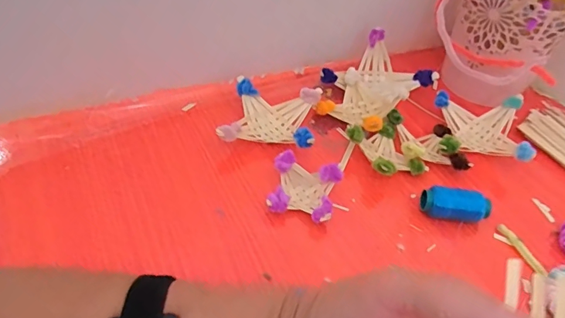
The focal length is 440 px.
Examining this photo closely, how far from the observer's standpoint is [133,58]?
39.4 cm

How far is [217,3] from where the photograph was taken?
396 mm

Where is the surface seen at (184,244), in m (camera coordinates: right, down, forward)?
(-0.074, 0.065, 0.338)

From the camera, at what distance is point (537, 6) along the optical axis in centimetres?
41.4

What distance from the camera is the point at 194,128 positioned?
441 millimetres

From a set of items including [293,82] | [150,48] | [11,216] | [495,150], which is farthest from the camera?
[293,82]

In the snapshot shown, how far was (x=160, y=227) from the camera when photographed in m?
0.35

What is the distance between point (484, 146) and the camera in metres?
0.45

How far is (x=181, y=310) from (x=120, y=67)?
0.797 ft

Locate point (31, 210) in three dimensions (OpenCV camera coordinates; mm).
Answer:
(-195, 40, 345)

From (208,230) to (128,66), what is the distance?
6.52 inches

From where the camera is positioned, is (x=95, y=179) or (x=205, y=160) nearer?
(x=95, y=179)

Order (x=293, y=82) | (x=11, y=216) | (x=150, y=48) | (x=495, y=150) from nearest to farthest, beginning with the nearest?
1. (x=11, y=216)
2. (x=150, y=48)
3. (x=495, y=150)
4. (x=293, y=82)

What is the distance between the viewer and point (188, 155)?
1.364ft

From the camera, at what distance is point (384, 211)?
0.38 metres

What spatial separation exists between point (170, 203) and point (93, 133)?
0.12 meters

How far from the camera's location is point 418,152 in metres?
0.40

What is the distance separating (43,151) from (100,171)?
0.07 metres

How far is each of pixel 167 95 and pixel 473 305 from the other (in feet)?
1.14

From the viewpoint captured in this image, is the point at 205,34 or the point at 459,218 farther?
the point at 205,34

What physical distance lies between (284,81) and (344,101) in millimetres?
73

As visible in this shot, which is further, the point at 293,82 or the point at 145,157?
the point at 293,82

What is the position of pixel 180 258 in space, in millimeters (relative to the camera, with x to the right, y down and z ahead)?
(-76, 74, 330)
